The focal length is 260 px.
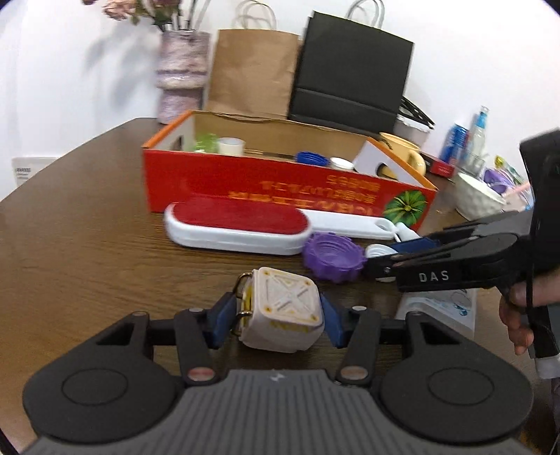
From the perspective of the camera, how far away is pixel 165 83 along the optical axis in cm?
49.5

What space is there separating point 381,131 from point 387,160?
0.768 ft

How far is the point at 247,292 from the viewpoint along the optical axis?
0.14 metres

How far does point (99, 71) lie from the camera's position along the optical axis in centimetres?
54.9

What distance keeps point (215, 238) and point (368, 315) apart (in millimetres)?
147

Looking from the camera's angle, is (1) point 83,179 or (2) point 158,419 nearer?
(2) point 158,419

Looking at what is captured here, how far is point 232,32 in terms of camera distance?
1.637 feet

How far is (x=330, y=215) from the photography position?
26.9cm

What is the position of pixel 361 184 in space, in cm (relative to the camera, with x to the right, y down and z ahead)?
(8.6, -5.0, 25.8)

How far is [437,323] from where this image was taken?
0.08 metres

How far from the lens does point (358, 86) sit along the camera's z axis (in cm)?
51.3

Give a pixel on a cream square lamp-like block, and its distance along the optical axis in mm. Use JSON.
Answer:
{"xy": [285, 310], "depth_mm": 132}

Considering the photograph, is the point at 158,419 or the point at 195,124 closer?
the point at 158,419

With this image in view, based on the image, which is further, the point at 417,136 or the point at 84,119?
the point at 84,119

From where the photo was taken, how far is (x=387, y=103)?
527mm

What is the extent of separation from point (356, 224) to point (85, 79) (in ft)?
2.95

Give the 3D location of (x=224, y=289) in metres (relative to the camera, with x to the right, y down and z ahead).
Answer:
(-0.041, 0.042, 0.193)

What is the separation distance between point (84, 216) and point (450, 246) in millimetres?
339
